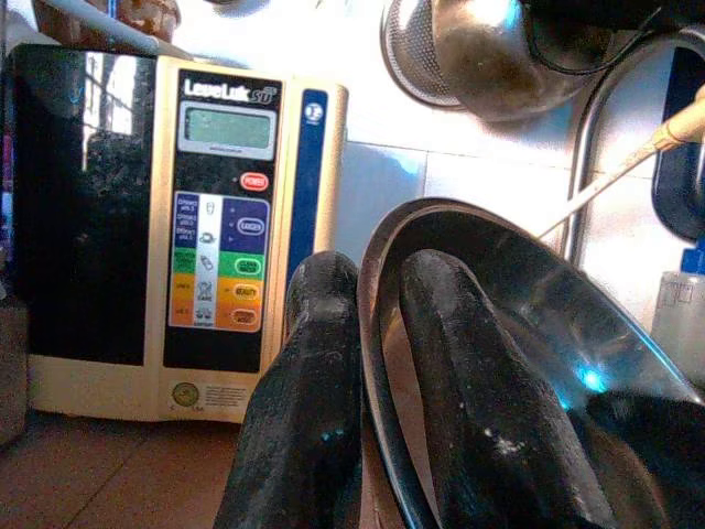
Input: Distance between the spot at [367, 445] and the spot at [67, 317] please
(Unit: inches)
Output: 12.8
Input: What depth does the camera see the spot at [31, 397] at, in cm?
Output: 32.4
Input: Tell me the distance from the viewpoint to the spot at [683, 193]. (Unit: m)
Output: 0.487
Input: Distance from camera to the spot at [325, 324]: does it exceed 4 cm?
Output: Yes
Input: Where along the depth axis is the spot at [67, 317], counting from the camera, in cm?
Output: 31.8
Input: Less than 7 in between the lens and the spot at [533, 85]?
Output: No
